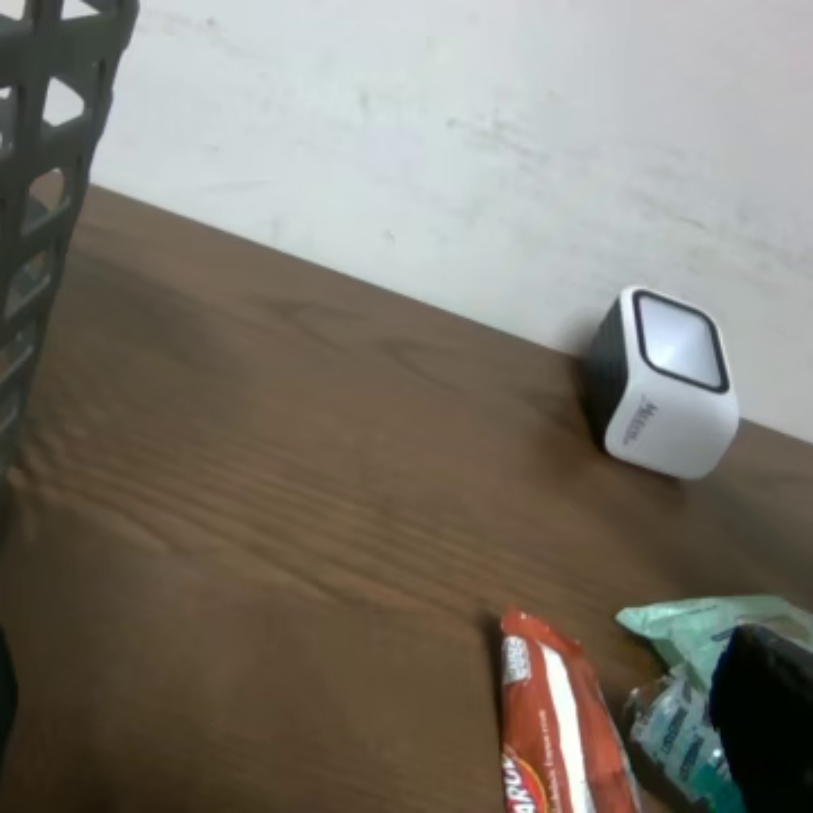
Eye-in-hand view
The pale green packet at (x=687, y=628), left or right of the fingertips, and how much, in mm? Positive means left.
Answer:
-161
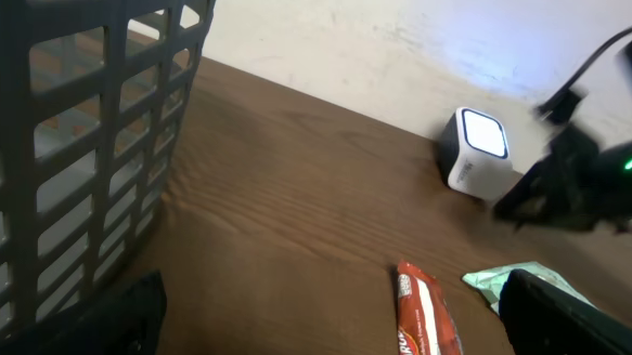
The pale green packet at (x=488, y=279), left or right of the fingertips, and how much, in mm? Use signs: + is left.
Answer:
-162
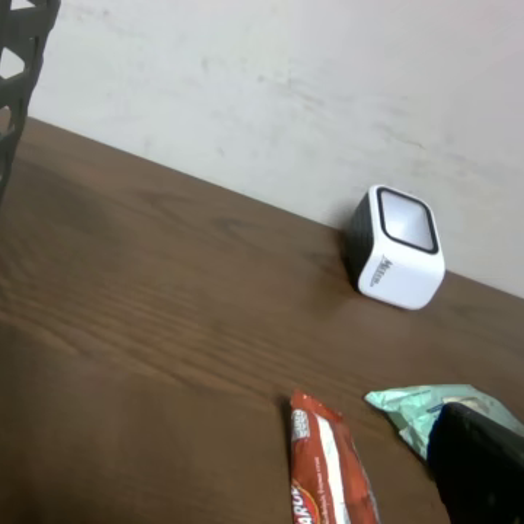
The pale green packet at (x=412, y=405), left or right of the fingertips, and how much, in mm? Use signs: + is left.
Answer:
-162
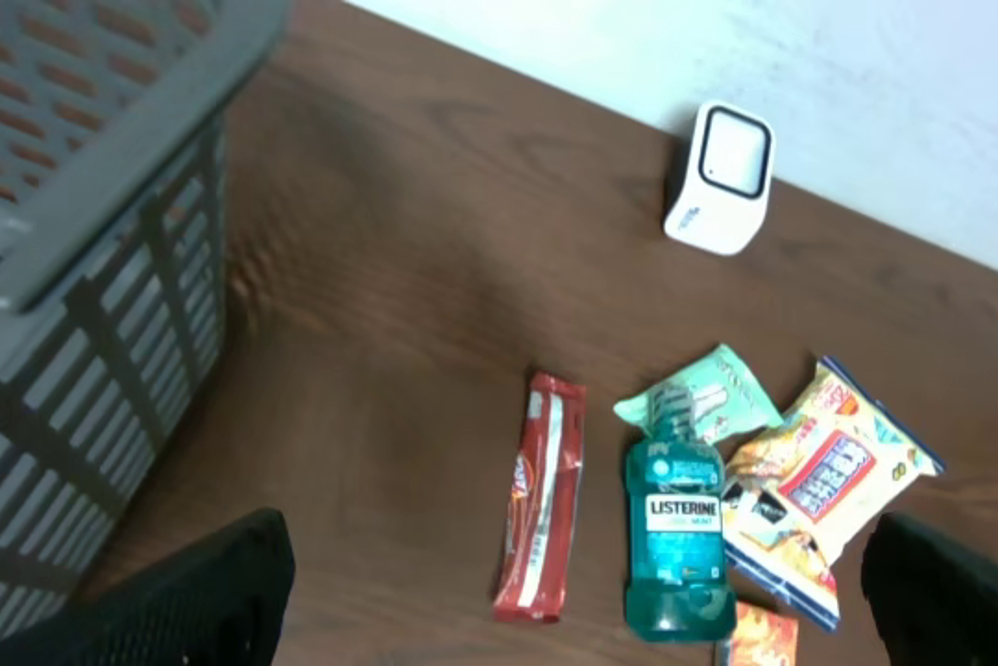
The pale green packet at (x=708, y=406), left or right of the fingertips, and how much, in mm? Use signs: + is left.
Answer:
-107
